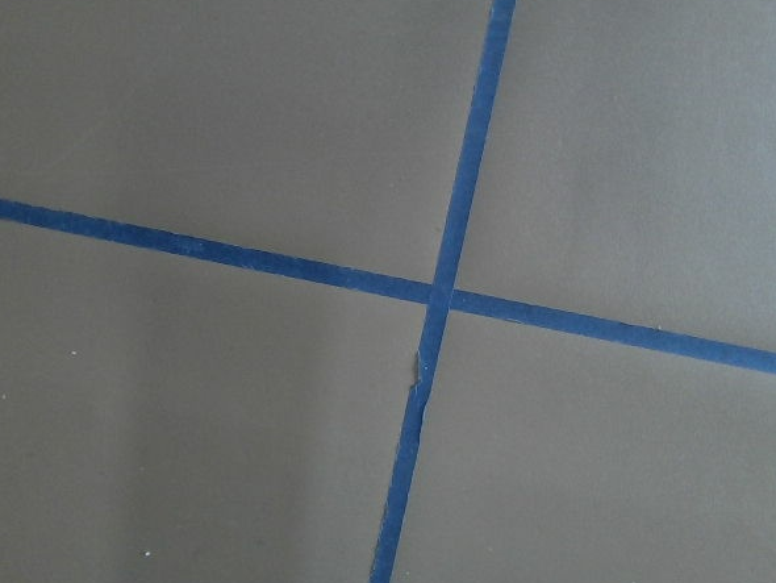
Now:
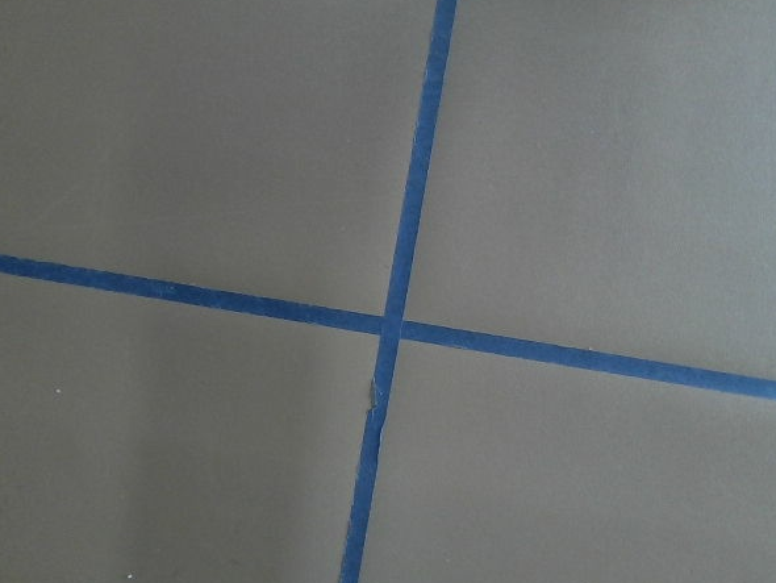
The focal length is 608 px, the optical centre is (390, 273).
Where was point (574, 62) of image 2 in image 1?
[659, 5]
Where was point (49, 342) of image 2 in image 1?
[63, 300]
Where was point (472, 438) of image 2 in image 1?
[524, 420]
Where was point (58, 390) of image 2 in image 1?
[73, 351]
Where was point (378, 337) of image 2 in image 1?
[425, 306]
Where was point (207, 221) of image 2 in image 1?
[240, 172]
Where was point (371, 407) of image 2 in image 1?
[415, 382]
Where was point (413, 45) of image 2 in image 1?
out of view
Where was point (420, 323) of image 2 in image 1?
[472, 292]
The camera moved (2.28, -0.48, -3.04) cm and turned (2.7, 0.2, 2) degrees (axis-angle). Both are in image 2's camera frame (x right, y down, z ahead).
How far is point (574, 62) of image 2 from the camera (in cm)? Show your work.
Match in image 1: (659, 5)
Lens distortion: small
Corrected for the turn = (659, 5) rotated by (-2.7, -0.2, -2) degrees = (642, 30)
Shift in x = 642 - 574 = 68 px
Pixels from centre = 642 - 390 = 252 px
Depth = (focal length * move right - pixels from centre * move ahead) / shift = (608 * 2.28 - 252 * (-3.04)) / 68 = (1386.24 - (-766.08)) / 68 = 2152.32 / 68 = 31.7 cm
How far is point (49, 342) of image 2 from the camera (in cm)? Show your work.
Match in image 1: (63, 300)
Lens distortion: small
Corrected for the turn = (63, 300) rotated by (-2.7, -0.2, -2) degrees = (61, 340)
Shift in x = 61 - 49 = 12 px
Pixels from centre = 61 - 390 = -329 px
Depth = (focal length * move right - pixels from centre * move ahead) / shift = (608 * 2.28 - (-329) * (-3.04)) / 12 = (1386.24 - 1000.16) / 12 = 386.08 / 12 = 32.2 cm
